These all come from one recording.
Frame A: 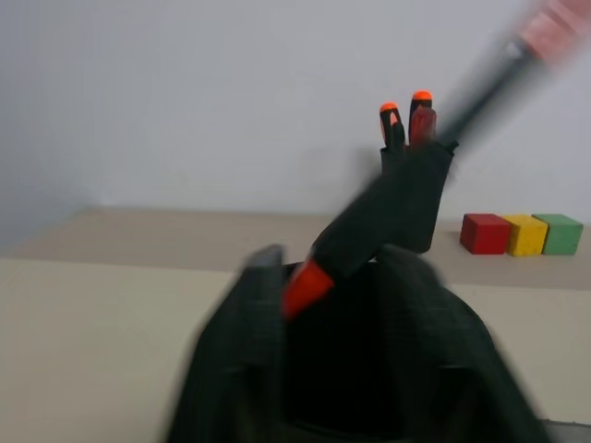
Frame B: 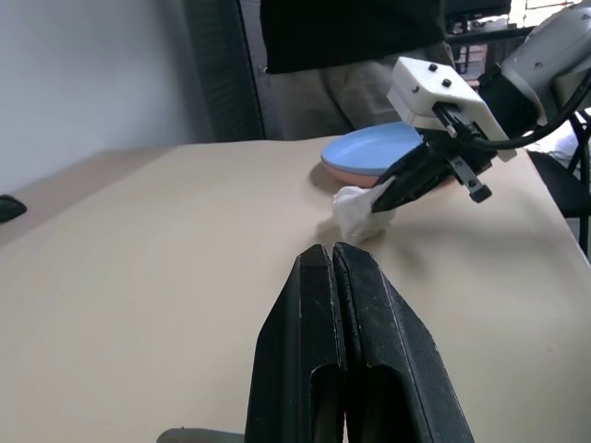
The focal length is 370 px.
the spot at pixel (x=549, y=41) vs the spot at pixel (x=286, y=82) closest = The spot at pixel (x=549, y=41).
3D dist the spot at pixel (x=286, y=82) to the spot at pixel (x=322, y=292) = 84 cm.
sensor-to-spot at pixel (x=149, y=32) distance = 88 cm.
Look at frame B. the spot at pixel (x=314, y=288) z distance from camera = 7 cm.
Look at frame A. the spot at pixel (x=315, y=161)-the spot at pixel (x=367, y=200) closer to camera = The spot at pixel (x=367, y=200).
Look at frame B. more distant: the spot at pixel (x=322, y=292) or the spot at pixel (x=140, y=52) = The spot at pixel (x=140, y=52).
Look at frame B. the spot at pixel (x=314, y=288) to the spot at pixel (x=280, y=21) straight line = 86 cm.
